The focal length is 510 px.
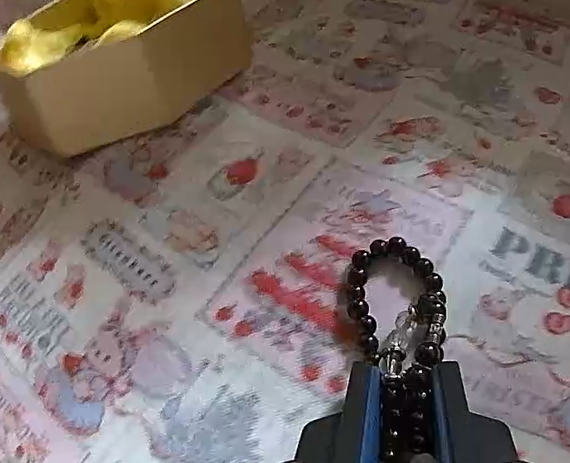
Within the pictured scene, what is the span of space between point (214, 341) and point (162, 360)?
1.7cm

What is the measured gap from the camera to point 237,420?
0.128 meters

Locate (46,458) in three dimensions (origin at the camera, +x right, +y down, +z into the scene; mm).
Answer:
(-73, 63, 127)

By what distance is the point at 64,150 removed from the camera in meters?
0.195

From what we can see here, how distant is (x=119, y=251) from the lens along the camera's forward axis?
16.8cm

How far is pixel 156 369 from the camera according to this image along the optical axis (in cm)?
14.1

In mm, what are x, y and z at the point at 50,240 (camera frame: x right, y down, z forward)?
(-89, 3, 175)

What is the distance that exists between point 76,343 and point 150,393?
33 millimetres

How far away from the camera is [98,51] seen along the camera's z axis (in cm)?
16.8

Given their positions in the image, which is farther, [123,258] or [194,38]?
[194,38]

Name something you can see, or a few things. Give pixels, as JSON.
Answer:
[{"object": "black bead bracelets", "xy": [405, 301]}]

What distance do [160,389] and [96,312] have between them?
3.6cm

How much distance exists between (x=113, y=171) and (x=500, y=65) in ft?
0.532

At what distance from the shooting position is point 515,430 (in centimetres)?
10.8

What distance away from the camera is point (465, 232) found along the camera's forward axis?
14.7 centimetres

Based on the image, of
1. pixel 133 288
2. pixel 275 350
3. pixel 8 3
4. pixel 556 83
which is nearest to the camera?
pixel 275 350

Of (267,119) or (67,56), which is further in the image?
(267,119)

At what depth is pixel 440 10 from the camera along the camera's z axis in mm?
218
